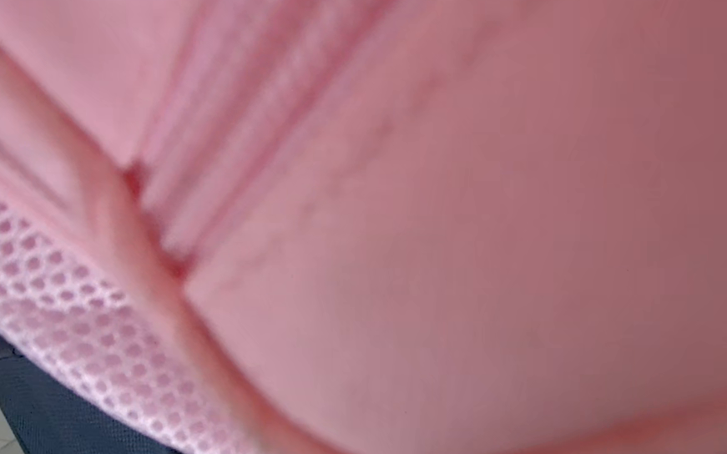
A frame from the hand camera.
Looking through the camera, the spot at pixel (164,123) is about 2.1 inches away.
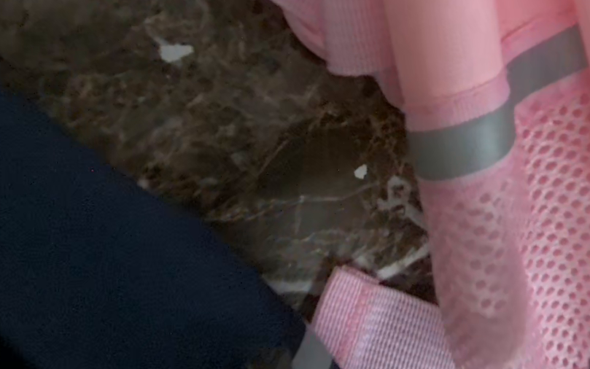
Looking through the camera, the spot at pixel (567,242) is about 3.9 inches away.
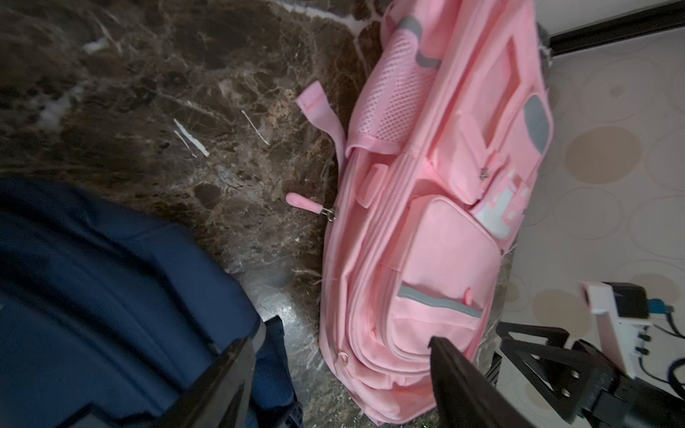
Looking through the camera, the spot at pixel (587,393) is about 9.1 inches away.
